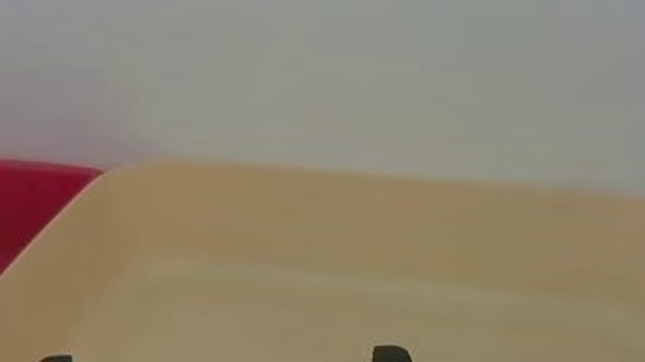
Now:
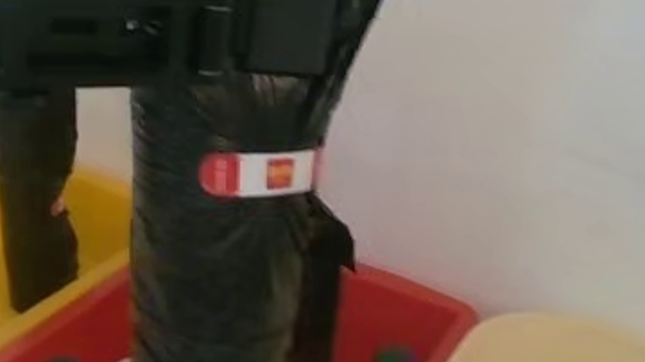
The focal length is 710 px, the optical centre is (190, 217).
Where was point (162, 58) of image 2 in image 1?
moved
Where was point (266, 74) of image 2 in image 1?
moved
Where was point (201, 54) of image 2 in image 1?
moved
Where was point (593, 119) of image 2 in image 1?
out of view
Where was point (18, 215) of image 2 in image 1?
out of view
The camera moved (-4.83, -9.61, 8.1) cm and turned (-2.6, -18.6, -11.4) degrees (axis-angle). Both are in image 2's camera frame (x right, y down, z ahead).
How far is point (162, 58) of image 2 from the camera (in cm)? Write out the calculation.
In image 1: it moved, so can't triangulate
Estimated depth ≈ 13.7 cm
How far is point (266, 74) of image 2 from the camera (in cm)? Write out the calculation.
In image 1: it moved, so can't triangulate
Estimated depth ≈ 15.1 cm
